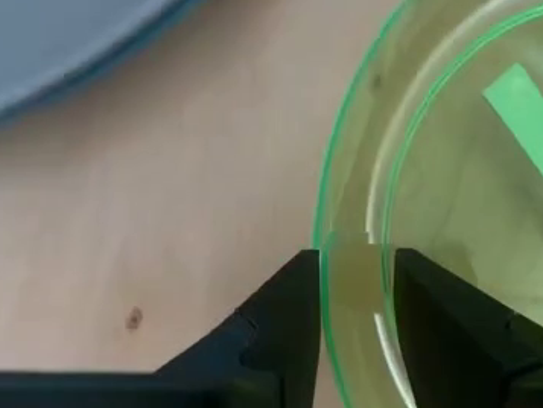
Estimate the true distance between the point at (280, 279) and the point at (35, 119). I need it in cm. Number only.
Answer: 7.9
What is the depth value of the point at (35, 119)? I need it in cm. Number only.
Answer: 12.6
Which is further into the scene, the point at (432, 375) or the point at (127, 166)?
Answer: point at (127, 166)
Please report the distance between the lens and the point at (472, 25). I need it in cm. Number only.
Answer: 12.2
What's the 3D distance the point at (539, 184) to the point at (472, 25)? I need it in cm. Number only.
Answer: 4.5
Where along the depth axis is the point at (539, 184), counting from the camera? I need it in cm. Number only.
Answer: 12.0
